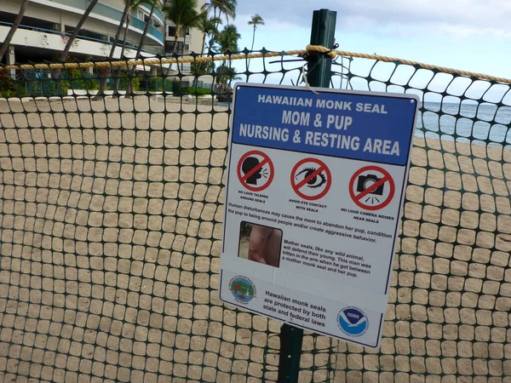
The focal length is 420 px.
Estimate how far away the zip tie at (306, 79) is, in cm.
147.9
